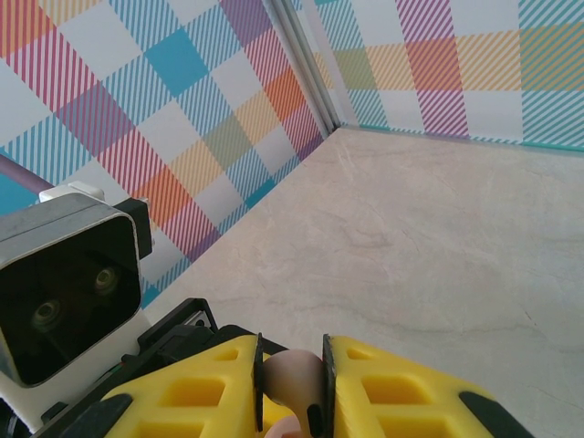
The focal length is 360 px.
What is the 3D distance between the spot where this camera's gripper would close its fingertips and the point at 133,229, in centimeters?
6.1

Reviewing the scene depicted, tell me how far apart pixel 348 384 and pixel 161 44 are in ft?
2.225

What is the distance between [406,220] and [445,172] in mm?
113

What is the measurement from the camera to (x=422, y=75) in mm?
610

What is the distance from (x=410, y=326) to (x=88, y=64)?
1.971 feet

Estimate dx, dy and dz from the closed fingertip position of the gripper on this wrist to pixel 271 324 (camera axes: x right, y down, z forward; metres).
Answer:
(-0.024, 0.112, 0.415)

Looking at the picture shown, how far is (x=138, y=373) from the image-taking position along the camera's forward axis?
0.403ft

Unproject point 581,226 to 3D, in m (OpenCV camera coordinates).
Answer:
(0.341, 0.008, 0.412)

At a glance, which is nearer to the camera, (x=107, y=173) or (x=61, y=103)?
(x=61, y=103)

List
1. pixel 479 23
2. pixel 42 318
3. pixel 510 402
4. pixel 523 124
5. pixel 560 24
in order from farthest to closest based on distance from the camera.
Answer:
pixel 523 124
pixel 479 23
pixel 560 24
pixel 510 402
pixel 42 318

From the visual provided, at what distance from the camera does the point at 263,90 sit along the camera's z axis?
757 millimetres

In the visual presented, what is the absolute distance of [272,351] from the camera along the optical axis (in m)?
0.130

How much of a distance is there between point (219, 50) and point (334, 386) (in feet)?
2.349

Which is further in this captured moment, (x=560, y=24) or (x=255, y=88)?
(x=255, y=88)

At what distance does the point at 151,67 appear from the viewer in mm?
612

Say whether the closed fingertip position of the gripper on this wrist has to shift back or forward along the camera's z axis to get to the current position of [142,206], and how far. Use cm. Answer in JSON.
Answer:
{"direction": "forward", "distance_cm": 3.5}

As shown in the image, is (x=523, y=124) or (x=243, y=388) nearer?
(x=243, y=388)

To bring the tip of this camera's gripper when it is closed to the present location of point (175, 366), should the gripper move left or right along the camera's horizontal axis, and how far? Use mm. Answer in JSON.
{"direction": "left", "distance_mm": 25}

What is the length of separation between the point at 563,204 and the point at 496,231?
8.3cm

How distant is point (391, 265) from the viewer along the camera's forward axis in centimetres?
49.0

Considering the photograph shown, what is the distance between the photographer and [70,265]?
9.4cm

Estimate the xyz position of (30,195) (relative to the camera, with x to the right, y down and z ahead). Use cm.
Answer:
(-40.3, -3.8, 55.6)

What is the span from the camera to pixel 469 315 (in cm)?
39.6

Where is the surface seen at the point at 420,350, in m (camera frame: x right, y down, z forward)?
(0.145, 0.143, 0.391)

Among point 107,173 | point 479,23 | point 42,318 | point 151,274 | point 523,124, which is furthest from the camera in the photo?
point 151,274

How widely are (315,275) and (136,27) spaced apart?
492 mm

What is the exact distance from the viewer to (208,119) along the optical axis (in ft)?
2.297
